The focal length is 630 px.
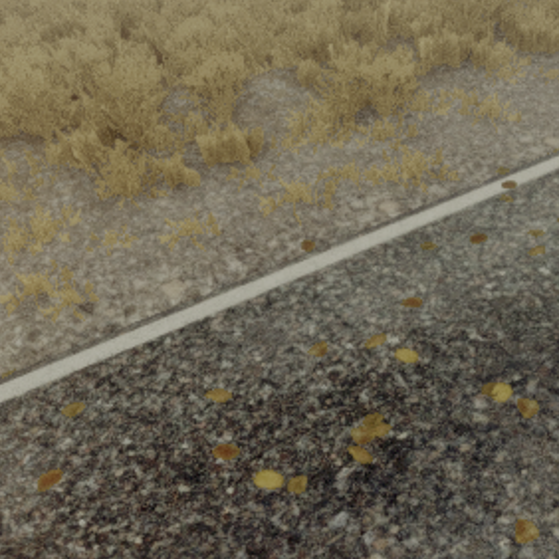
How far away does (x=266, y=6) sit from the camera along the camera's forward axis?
859 cm

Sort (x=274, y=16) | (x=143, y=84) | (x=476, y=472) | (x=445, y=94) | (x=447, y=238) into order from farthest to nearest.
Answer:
1. (x=274, y=16)
2. (x=445, y=94)
3. (x=143, y=84)
4. (x=447, y=238)
5. (x=476, y=472)

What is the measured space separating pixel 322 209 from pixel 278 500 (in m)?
2.97

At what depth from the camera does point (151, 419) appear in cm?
384

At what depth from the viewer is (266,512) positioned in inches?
129

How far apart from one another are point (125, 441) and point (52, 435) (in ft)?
1.50

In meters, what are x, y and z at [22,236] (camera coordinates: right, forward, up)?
(-2.06, 5.49, 0.31)

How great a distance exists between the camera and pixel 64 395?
4.07 meters

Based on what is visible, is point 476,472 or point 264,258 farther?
point 264,258

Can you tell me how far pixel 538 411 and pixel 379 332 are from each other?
1.15m

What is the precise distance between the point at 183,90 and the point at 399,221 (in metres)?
3.48

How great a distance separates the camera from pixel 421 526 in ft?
10.2

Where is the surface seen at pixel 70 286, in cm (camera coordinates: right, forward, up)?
(-153, 493, -9)

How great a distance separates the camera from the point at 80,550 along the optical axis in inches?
127

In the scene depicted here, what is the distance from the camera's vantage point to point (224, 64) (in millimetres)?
6481

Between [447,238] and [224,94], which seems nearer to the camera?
[447,238]

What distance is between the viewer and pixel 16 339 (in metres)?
4.68

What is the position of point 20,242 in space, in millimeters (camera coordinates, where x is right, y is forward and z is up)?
(-2070, 5456, 256)

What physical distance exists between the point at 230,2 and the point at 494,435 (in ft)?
22.6

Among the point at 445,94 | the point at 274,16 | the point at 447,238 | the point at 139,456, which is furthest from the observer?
the point at 274,16

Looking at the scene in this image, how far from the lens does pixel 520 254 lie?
473 centimetres

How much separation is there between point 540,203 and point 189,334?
309cm

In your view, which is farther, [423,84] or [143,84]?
[423,84]
